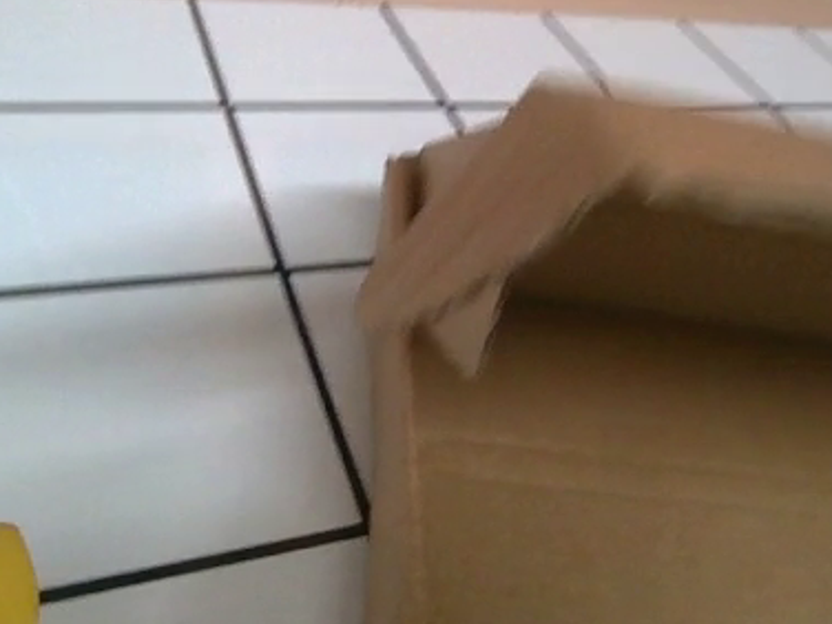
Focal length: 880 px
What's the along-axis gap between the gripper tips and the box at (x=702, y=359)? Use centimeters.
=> roughly 18.8 cm
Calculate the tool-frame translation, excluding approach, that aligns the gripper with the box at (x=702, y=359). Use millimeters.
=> right 84 mm, then down 97 mm
